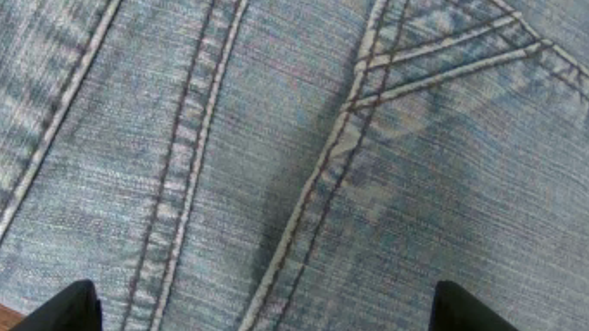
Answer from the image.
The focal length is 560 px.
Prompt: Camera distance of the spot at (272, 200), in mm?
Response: Its depth is about 171mm.

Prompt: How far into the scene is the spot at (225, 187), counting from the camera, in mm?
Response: 167mm, roughly.

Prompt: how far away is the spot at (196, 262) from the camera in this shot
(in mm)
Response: I'd say 167mm.

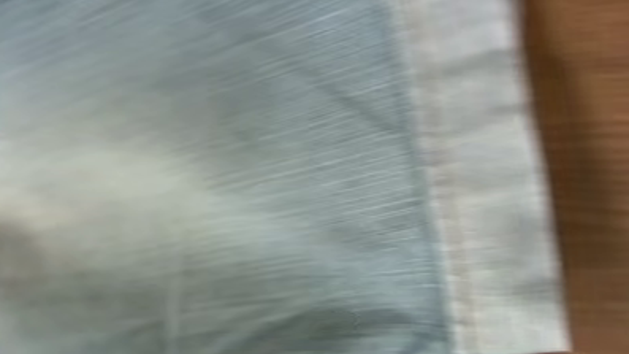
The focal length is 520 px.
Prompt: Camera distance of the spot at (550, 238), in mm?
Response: Its depth is about 170mm.

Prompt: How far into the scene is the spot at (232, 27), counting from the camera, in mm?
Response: 201mm, roughly.

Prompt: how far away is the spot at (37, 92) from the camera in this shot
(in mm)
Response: I'd say 243mm.

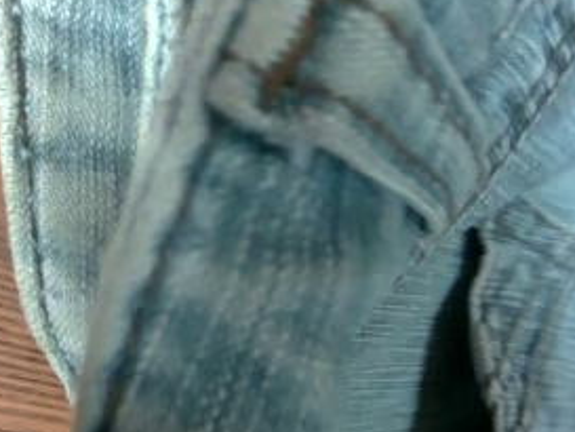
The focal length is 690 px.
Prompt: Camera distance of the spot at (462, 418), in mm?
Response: Its depth is about 214mm.

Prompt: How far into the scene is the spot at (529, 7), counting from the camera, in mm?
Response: 201mm, roughly.

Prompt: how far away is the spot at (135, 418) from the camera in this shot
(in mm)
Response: I'd say 93mm.

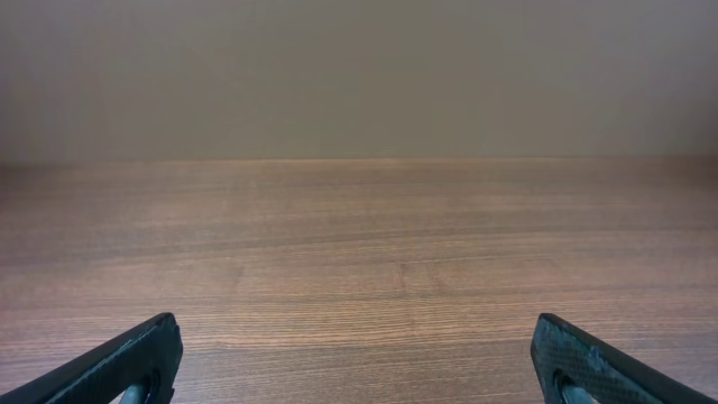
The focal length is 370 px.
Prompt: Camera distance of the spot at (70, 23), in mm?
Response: Its depth is about 483mm.

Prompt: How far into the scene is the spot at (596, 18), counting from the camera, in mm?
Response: 526mm, roughly.

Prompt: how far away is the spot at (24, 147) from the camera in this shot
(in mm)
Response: I'd say 567mm.

